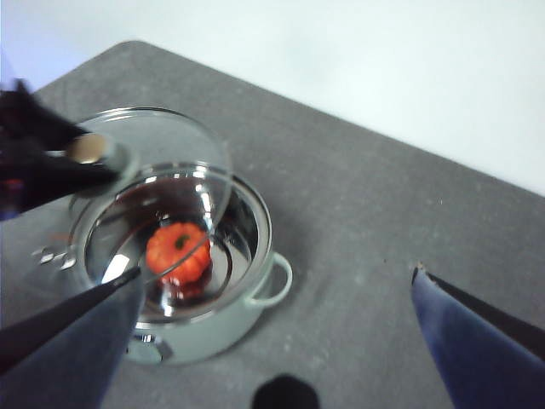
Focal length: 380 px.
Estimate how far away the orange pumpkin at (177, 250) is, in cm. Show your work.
Actual span ≈ 8.1 cm
Edge pixels: (177, 222), (177, 285)
Span in pixels = 285 - 222 = 63 px
Depth = focal length · actual span / span in pixels = 380 · 8.1 / 63 = 48.9 cm
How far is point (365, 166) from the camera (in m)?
0.745
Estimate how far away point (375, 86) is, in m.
0.749
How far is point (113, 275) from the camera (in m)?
0.514
